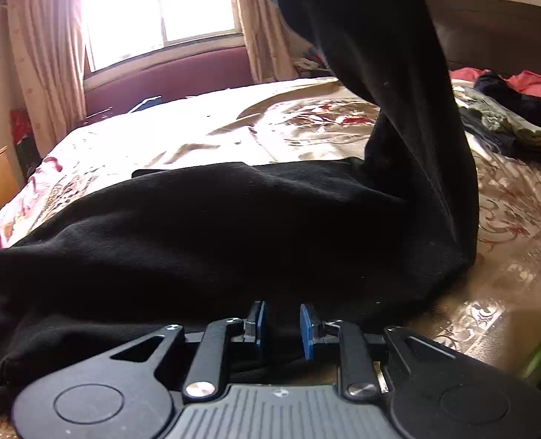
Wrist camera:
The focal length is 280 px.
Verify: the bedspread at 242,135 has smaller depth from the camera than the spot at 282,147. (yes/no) No.
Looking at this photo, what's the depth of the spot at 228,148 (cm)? Close to 44.0 centimetres.
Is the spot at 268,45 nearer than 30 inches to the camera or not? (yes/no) No.
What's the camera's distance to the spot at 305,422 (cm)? It's 4.5 centimetres away.
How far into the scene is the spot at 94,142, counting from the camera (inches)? Approximately 30.3 inches.
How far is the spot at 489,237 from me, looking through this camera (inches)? I'd say 8.0 inches.
